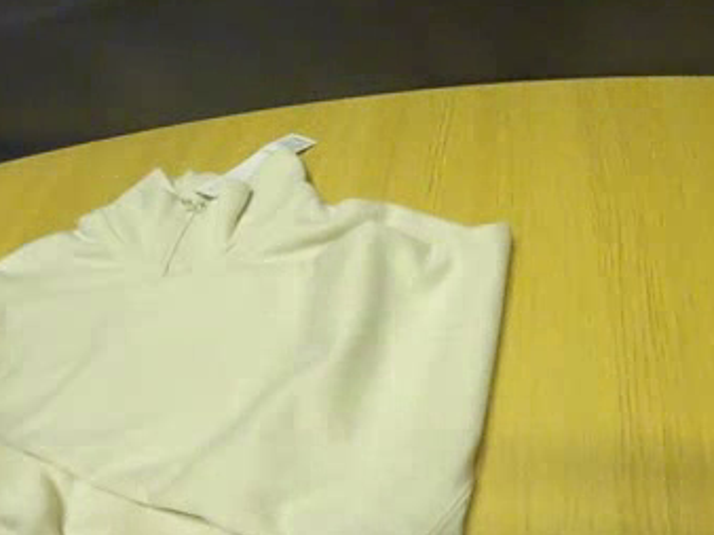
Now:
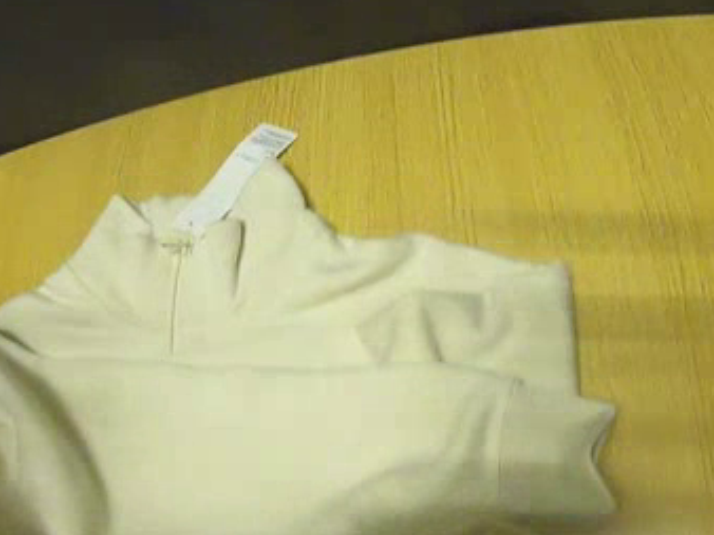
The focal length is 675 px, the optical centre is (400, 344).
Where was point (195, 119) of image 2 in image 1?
[237, 131]
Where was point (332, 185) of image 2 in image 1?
[334, 179]
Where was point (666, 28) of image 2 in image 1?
[648, 86]
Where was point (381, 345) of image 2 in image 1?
[332, 280]
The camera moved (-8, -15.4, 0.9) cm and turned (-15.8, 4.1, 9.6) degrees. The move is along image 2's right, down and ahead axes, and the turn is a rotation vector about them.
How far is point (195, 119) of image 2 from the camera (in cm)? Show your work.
Same point in image 1: (237, 131)
Lens distortion: too large to triangulate
Depth by eye ≈ 52.1 cm
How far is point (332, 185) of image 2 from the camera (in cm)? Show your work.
Same point in image 1: (334, 179)
Lens distortion: too large to triangulate
Depth by eye ≈ 46.5 cm
